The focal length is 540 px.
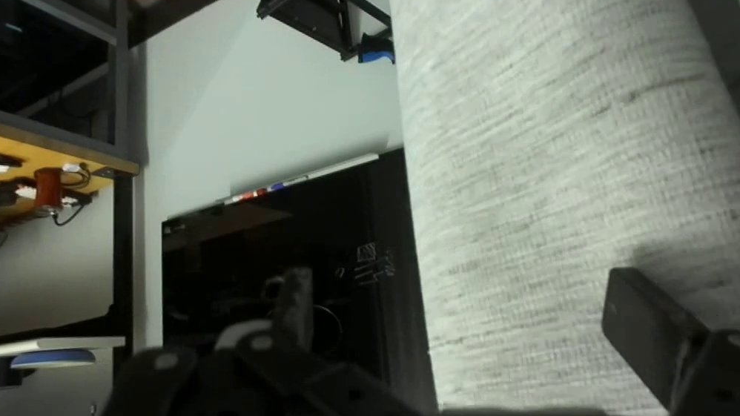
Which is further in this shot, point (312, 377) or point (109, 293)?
point (109, 293)

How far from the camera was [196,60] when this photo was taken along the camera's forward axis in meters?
2.314

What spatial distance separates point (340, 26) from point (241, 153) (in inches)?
23.61

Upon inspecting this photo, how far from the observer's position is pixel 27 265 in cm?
250.2

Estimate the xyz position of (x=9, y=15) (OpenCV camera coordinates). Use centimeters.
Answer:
(-134.9, -72.2, 200.0)

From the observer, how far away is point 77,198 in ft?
7.842

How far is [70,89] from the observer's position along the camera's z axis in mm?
2604

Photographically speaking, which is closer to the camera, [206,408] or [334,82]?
[206,408]

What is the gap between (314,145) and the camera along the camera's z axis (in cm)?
187.2

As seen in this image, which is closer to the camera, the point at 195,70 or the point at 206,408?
the point at 206,408

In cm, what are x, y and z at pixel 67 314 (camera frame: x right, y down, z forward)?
(-128.3, 44.9, 225.7)

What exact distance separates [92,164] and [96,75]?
2.006 feet

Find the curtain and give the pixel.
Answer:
[571, 171]

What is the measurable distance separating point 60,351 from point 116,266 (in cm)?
39.9

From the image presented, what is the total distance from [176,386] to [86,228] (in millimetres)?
2559

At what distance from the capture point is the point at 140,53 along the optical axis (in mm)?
2508

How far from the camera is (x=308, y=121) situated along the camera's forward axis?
1911mm

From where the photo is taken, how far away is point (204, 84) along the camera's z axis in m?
2.251
